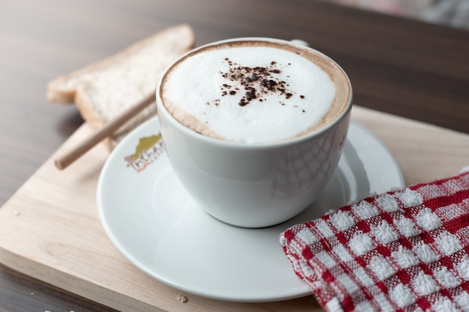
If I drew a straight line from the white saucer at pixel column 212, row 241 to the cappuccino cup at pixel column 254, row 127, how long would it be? 0.069 metres
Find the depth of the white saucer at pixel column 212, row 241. 0.407 metres
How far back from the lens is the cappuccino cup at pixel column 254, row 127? 0.374 metres
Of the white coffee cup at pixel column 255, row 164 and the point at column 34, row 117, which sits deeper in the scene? the point at column 34, row 117
